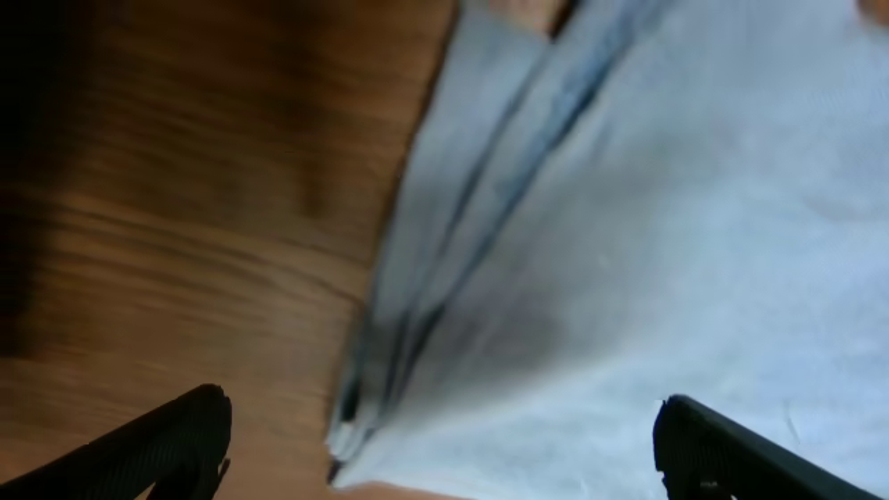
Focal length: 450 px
### how far is the wrinkled cloth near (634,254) in front of gripper along the direction its pointing
~50 millimetres

### Do the fingers need to come up or go down in the wrist cam's view to aim at the wrinkled cloth?
Up

### The wrinkled cloth, relative to the gripper: left side or right side?
Right

